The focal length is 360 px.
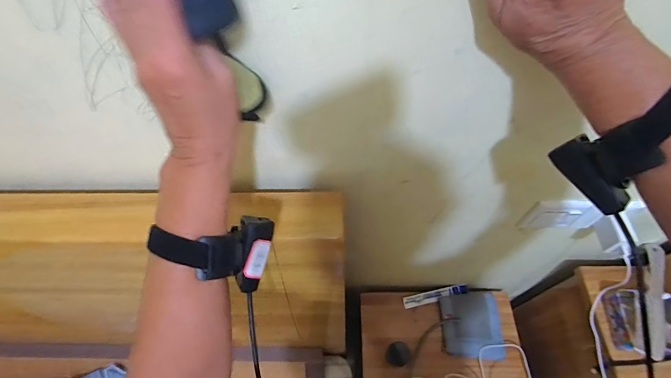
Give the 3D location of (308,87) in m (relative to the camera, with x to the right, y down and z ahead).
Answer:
(-0.028, -0.104, 0.371)

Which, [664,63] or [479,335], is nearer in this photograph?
[664,63]

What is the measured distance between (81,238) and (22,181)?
189mm

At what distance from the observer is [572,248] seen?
2.496 feet

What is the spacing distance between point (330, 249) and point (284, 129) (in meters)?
0.178

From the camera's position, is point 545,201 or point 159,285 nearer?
point 159,285

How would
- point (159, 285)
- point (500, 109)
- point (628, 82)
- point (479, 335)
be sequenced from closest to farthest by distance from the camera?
point (628, 82)
point (159, 285)
point (500, 109)
point (479, 335)

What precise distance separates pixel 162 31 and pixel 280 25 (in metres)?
0.103

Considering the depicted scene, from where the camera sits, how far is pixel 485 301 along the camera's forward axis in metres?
0.940

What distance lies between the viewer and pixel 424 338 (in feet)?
3.039

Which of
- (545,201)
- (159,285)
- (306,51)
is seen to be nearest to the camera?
(159,285)

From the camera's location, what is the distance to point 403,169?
509 mm

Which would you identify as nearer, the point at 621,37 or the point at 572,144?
the point at 621,37

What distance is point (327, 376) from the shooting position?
89.0 cm

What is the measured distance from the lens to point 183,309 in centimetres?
29.3

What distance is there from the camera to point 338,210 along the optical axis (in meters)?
0.499

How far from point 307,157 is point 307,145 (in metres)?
0.029

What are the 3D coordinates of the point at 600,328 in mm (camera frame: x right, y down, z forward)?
(497, 261, 675)

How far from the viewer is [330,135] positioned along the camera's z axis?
439mm

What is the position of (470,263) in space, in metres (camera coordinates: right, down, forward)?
(0.349, 0.192, 0.930)

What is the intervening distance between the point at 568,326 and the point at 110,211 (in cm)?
107.4

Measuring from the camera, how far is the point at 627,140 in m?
0.262

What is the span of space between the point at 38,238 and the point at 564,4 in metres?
0.645
